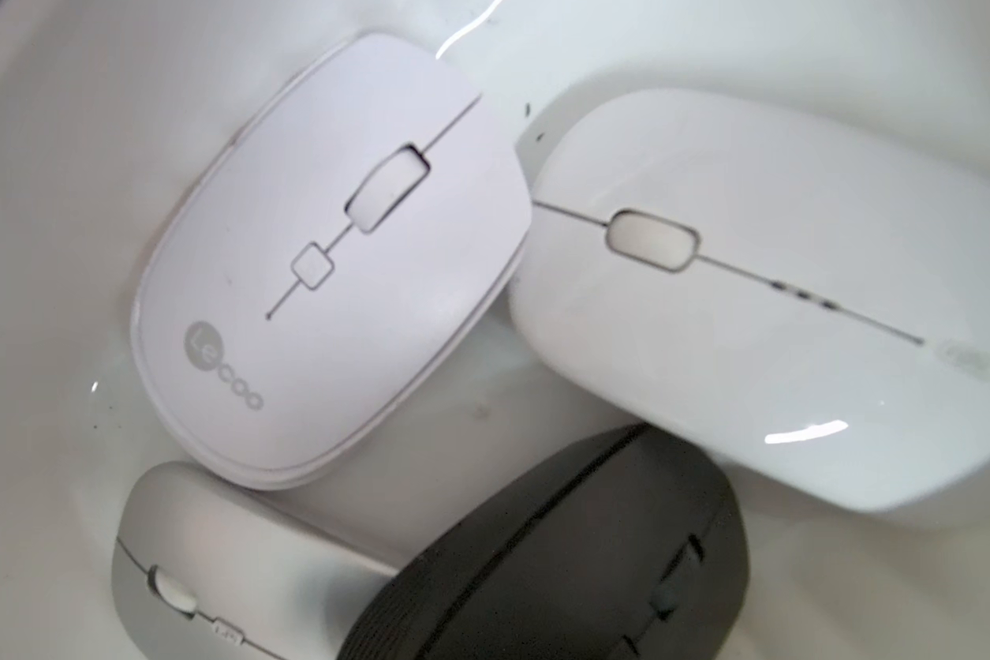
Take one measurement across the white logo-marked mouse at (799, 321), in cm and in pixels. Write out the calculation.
Physical span: about 6.1 cm
Edges: (745, 465), (870, 135)
Span in the image = sqrt((870 - 745)^2 + (465 - 135)^2) = 353 px
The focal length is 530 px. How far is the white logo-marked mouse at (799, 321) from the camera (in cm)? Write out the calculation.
Distance from the camera = focal length * physical span / span in the image = 530 * 6.1 / 353 = 9.2 cm
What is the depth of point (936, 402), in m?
0.087
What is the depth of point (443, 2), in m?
0.102
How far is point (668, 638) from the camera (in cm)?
10.0
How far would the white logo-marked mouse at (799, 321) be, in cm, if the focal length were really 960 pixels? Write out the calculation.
Distance from the camera = focal length * physical span / span in the image = 960 * 6.1 / 353 = 16.6 cm
